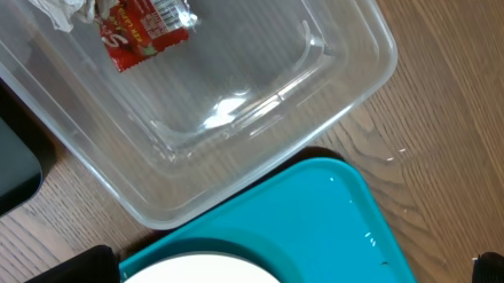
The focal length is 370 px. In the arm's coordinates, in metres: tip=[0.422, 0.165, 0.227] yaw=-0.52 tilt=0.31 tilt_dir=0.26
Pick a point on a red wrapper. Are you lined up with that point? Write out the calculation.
Red wrapper: at (147, 25)
Going straight down, the gripper lands at: (236, 110)
Gap right in the picture ~ -0.062 m
Gap up in the picture ~ 0.067 m
Picture right, in the arm's axes = (cos(yaw), sin(yaw)) = (cos(-0.52), sin(-0.52)) = (0.868, -0.497)
Picture up, in the arm's axes = (-sin(yaw), cos(yaw)) = (0.497, 0.868)
Move = gap right * picture right + gap up * picture up = -0.062 * (0.868, -0.497) + 0.067 * (0.497, 0.868) = (-0.021, 0.089) m
New position = tip + move = (0.422, 0.165) + (-0.021, 0.089) = (0.401, 0.254) m
Length of the move = sqrt((-0.021)**2 + 0.089**2) = 0.091 m
Lined up (within 0.02 m)? 0.091 >= 0.02, so no
